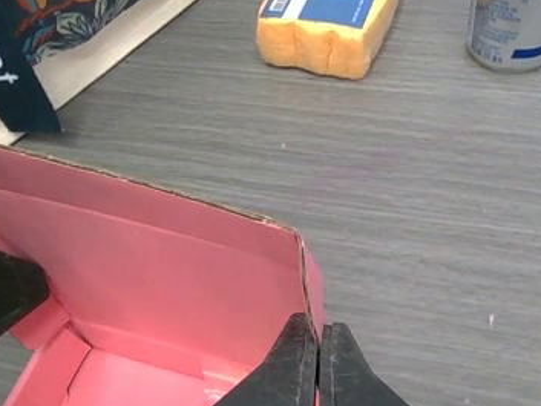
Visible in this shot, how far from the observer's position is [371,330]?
0.813 feet

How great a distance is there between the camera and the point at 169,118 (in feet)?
1.17

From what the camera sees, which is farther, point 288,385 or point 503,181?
point 503,181

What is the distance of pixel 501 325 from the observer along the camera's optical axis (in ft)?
0.78

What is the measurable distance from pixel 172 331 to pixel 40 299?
45 mm

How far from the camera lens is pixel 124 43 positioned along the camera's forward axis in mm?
401

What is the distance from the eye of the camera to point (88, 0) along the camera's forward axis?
14.22 inches

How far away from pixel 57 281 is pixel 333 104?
190 mm

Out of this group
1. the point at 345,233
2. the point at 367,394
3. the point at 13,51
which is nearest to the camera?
the point at 367,394

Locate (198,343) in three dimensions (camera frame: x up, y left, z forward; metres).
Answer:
(-0.051, 0.026, 0.216)

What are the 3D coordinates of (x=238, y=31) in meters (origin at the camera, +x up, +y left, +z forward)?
(0.110, 0.020, 0.404)

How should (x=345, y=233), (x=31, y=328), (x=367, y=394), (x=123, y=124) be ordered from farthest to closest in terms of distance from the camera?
(x=123, y=124)
(x=345, y=233)
(x=31, y=328)
(x=367, y=394)

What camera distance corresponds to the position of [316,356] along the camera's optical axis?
11.6 cm

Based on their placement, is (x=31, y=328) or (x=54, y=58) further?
(x=54, y=58)

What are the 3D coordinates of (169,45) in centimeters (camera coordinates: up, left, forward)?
(10.1, 6.4, 40.5)

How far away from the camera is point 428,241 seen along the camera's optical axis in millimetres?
273

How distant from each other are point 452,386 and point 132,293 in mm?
127

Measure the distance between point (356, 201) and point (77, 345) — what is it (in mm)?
143

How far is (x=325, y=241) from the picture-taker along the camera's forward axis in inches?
11.13

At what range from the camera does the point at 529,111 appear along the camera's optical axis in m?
0.32

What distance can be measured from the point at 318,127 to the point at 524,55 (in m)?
0.12

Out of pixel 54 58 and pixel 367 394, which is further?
pixel 54 58

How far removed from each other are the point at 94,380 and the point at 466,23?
0.30m
